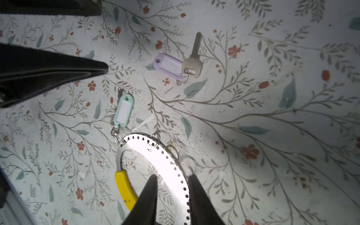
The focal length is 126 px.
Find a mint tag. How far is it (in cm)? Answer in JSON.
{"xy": [124, 111], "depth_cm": 18.4}
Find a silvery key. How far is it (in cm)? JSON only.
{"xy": [192, 64], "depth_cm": 15.5}
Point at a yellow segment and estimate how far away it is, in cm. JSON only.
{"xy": [124, 189], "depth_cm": 17.7}
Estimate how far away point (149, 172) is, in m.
0.173
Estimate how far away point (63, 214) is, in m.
0.219
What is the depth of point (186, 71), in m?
0.158
